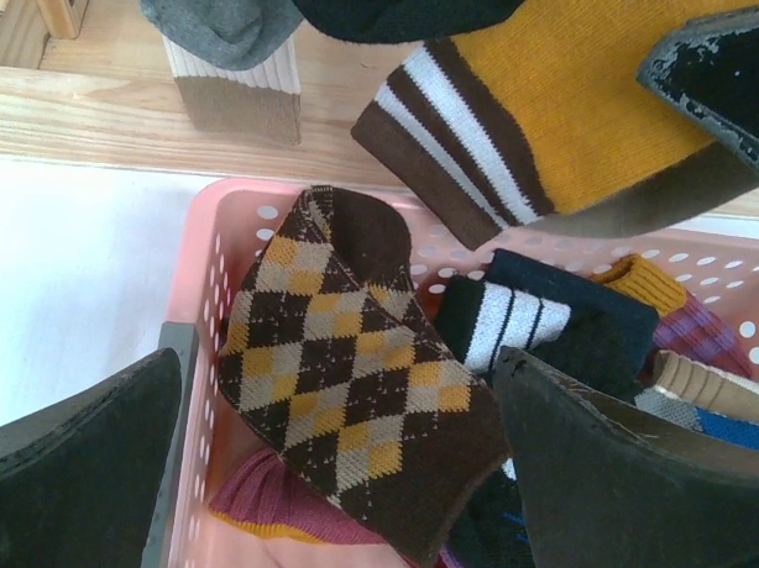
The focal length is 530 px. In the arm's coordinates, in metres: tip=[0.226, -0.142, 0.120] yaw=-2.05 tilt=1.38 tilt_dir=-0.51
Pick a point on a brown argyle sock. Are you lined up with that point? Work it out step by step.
Brown argyle sock: pixel (347, 372)
Spot straight below the gripper: (307, 425)
Gap right in the picture ≈ 0.017 m
Gap up in the picture ≈ 0.024 m
Picture right, in the arm's axes = (cos(yaw), sin(yaw)) = (cos(-2.05), sin(-2.05)) = (-0.461, -0.887)
Picture up, in the arm's axes = (-sin(yaw), cos(yaw)) = (0.887, -0.461)
Move = gap right × picture right + gap up × picture up = 0.017 × (-0.461, -0.887) + 0.024 × (0.887, -0.461) = (0.013, -0.026) m
Target = tip + move = (0.226, -0.142) + (0.013, -0.026) = (0.239, -0.168) m
Distance to move = √(0.013² + (-0.026)²) = 0.029 m
Lined up (within 0.02 m)? 0.029 ≥ 0.02, so no
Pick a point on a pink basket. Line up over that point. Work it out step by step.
Pink basket: pixel (225, 273)
Spot straight below the gripper: (307, 425)
Gap right in the picture ≈ -0.037 m
Gap up in the picture ≈ 0.065 m
Picture right, in the arm's axes = (cos(yaw), sin(yaw)) = (cos(-2.05), sin(-2.05)) = (-0.461, -0.887)
Picture up, in the arm's axes = (-sin(yaw), cos(yaw)) = (0.887, -0.461)
Move = gap right × picture right + gap up × picture up = -0.037 × (-0.461, -0.887) + 0.065 × (0.887, -0.461) = (0.075, 0.003) m
Target = tip + move = (0.226, -0.142) + (0.075, 0.003) = (0.301, -0.139) m
Distance to move = √(0.075² + 0.003²) = 0.075 m
Lined up already (within 0.02 m)? 0.075 ≥ 0.02, so no
